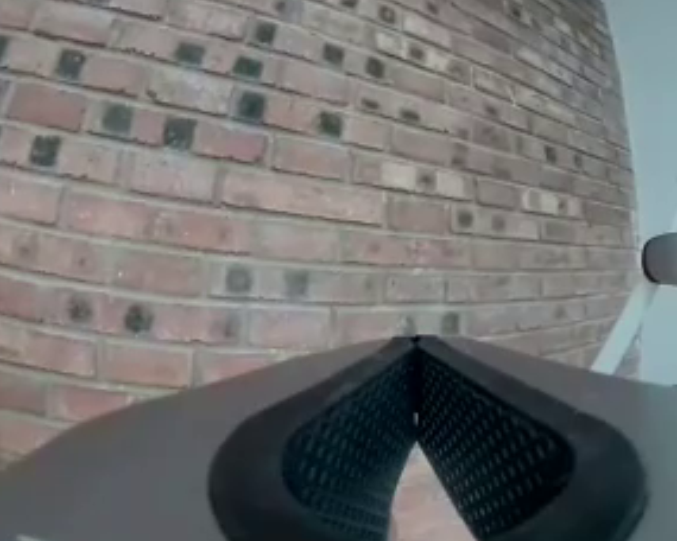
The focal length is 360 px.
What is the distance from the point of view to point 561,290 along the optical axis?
69.3 centimetres

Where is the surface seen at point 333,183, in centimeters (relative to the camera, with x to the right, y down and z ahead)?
(-0.9, -12.4, 51.3)

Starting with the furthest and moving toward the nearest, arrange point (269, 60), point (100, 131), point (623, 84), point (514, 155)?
point (623, 84) > point (514, 155) > point (269, 60) > point (100, 131)

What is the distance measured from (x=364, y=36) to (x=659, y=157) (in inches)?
36.56

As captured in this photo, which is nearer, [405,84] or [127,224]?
[127,224]

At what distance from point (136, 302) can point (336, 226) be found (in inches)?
10.88

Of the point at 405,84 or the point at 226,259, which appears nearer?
the point at 226,259

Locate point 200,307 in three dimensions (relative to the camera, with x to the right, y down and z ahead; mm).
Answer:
(-172, 49, 464)

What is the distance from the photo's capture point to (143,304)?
44.0 cm

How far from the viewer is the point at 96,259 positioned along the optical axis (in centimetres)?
41.9

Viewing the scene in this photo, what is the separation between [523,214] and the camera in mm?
647

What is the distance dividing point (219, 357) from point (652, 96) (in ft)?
4.182

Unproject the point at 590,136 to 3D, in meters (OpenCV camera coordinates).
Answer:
(0.648, -0.322, 0.736)

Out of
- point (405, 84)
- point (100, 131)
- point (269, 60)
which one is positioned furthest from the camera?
point (405, 84)

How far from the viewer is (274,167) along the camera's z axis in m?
0.483

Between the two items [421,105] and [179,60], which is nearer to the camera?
[179,60]

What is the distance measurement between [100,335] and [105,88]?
303mm

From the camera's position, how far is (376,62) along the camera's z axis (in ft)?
1.717

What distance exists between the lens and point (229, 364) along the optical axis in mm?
479

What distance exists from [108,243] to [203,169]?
14.8 cm

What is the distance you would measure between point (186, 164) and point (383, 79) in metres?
0.334

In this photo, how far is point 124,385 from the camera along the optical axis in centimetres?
43.7

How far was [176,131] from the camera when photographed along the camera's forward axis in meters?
0.437
